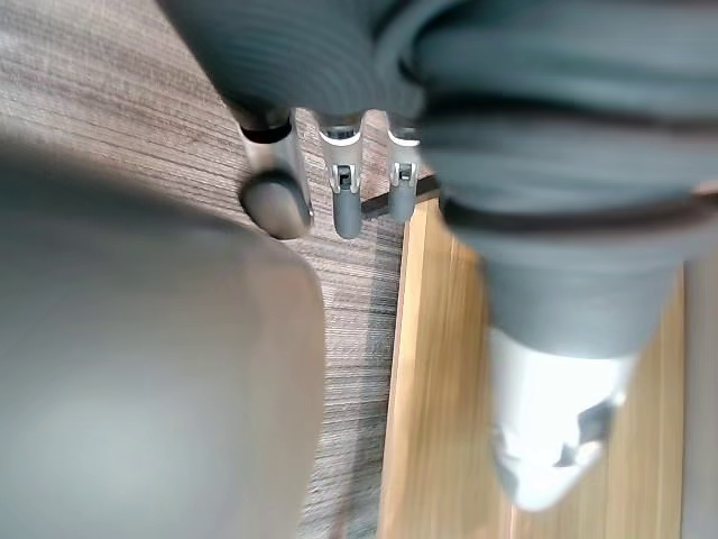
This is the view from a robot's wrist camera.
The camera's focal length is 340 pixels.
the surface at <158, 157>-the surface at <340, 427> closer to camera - The surface at <158, 157>.
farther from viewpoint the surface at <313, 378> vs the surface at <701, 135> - The surface at <313, 378>.
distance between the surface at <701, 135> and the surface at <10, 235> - 10 cm.
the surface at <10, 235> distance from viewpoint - 4 cm.
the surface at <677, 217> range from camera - 5 cm.
